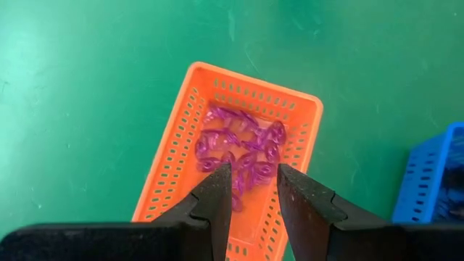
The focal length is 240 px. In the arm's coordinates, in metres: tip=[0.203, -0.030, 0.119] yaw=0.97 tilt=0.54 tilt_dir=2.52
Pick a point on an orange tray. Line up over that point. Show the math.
Orange tray: at (213, 84)
Where the gripper would land: (243, 176)
Gap right in the picture ≈ -0.027 m
Gap up in the picture ≈ 0.081 m
Picture right, in the arm's axes = (cos(yaw), sin(yaw)) = (cos(0.97), sin(0.97)) = (0.565, 0.825)
Picture up, in the arm's axes = (-sin(yaw), cos(yaw)) = (-0.825, 0.565)
Move = gap right × picture right + gap up × picture up = -0.027 × (0.565, 0.825) + 0.081 × (-0.825, 0.565) = (-0.082, 0.023) m
Target = tip + move = (0.203, -0.030) + (-0.082, 0.023) = (0.121, -0.007) m
Distance to move = √((-0.082)² + 0.023²) = 0.085 m
Lined up to begin with (within 0.02 m)? 0.085 ≥ 0.02, so no
